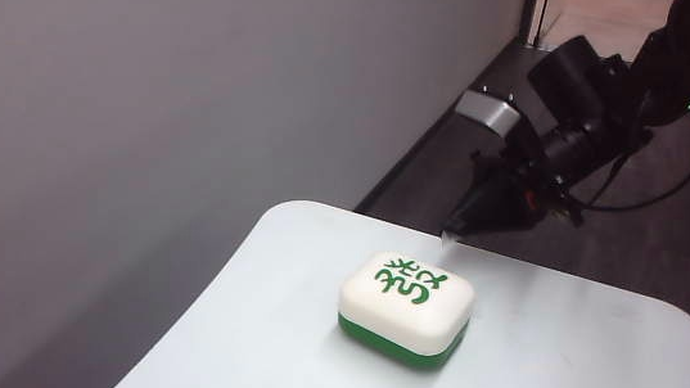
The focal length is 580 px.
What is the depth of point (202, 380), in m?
0.48
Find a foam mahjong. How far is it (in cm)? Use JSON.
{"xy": [406, 307], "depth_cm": 47.1}
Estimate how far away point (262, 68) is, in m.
1.14
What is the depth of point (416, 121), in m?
2.03
